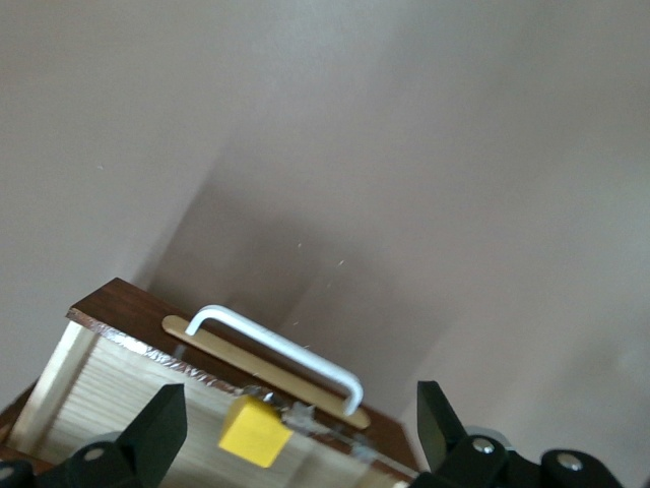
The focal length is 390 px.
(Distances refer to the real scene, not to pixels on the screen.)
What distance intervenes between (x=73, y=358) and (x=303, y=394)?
196 mm

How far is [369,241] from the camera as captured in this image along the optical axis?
0.472 metres

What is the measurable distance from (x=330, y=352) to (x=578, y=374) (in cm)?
35.1

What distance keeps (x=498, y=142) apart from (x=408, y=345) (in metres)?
0.272

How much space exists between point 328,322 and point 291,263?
0.298 feet

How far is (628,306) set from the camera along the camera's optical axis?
520 mm

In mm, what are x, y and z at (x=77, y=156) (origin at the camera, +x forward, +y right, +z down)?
(425, -273, -98)

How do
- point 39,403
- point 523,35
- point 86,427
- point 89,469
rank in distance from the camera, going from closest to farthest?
point 89,469 → point 39,403 → point 86,427 → point 523,35

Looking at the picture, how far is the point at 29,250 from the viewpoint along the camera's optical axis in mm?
447

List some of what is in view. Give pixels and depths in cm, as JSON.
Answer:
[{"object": "drawer", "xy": [113, 380], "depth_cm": 36.5}, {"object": "block", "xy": [255, 429], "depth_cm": 33.3}, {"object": "handle", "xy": [284, 351], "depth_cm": 33.7}]

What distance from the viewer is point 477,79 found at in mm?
431

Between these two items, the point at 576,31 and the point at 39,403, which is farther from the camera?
the point at 576,31

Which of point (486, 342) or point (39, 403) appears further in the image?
point (486, 342)

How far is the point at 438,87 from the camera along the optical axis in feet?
1.414

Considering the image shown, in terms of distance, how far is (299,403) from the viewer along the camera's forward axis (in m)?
0.328

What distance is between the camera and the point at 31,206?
17.09 inches

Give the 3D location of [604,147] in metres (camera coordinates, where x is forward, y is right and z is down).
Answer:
(0.460, 0.328, -0.116)

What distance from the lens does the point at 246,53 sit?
410 mm
